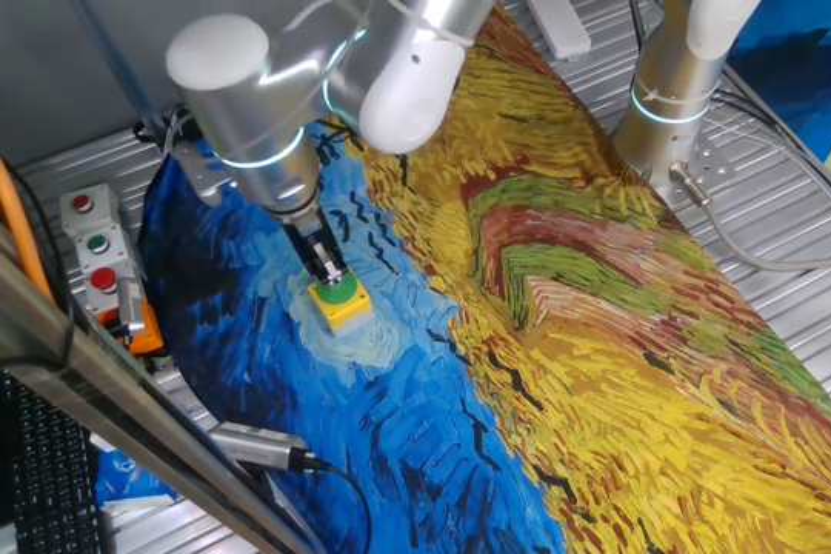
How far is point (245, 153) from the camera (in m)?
0.72
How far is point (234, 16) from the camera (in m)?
0.63
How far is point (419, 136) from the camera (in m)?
0.70
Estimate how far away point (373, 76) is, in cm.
65.4
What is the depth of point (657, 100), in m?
1.08
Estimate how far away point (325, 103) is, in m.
0.71
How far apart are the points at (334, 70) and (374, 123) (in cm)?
7.1
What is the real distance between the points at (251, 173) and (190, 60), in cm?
16.1
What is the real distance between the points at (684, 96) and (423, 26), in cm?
54.3
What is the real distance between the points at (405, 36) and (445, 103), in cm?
8.0
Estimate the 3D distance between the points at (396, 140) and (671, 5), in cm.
48.2
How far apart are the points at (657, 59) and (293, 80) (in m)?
0.57
